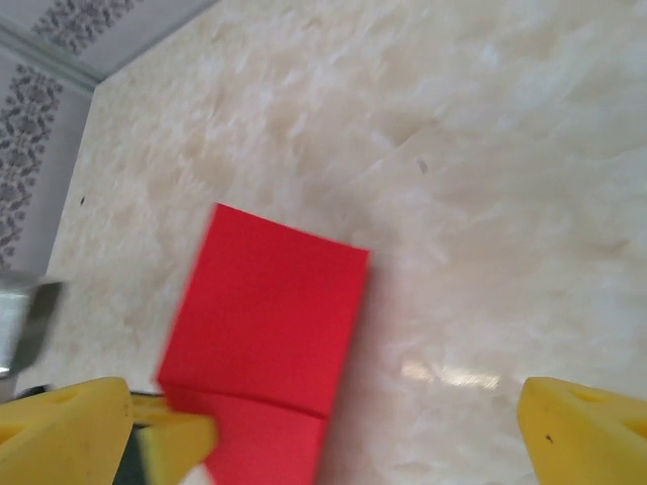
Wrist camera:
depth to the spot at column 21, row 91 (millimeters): 615
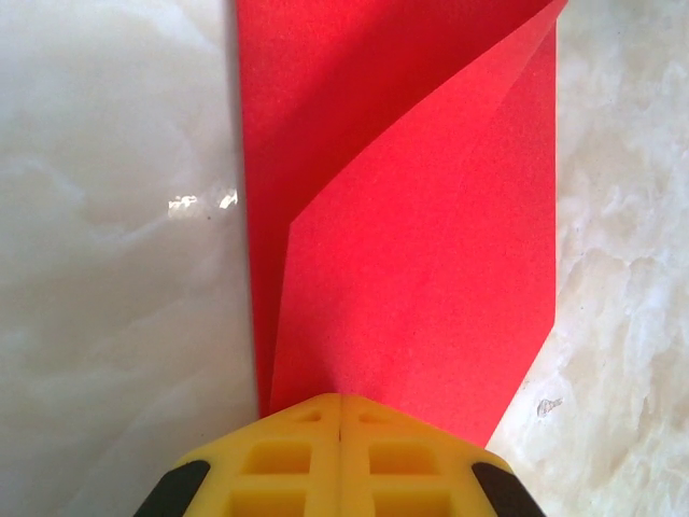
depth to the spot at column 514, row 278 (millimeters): 122
